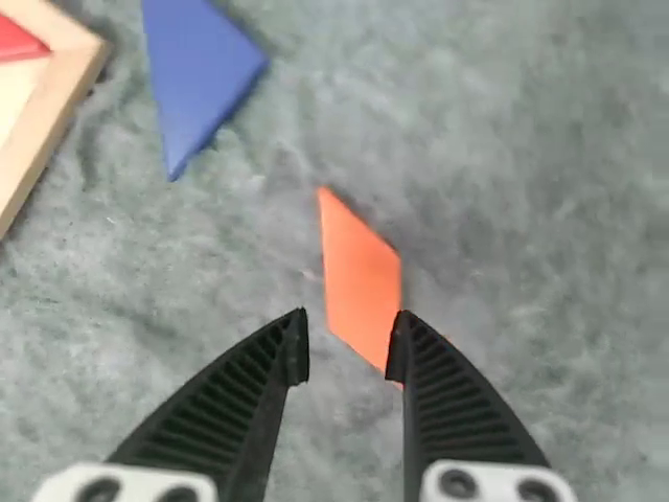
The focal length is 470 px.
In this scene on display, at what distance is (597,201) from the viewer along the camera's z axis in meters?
0.165

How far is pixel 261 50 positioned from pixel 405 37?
45mm

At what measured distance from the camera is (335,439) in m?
0.180

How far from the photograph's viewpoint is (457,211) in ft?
0.533

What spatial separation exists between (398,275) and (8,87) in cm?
13.4

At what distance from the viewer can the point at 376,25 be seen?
0.487 feet

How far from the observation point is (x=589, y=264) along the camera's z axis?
170 mm

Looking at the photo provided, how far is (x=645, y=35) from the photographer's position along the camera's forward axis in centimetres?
15.5

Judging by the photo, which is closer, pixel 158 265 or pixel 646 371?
pixel 158 265

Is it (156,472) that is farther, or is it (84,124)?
(84,124)

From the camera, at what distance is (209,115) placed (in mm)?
143

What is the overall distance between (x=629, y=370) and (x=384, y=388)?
0.094 metres

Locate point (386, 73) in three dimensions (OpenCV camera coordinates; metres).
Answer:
(0.013, -0.057, 0.151)

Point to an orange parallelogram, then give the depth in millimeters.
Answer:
[361, 276], 159 millimeters

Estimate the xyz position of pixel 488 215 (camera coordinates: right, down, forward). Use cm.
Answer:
(5.0, -1.2, 16.4)

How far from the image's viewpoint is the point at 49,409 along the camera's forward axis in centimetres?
16.9

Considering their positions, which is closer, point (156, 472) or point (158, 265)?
point (156, 472)
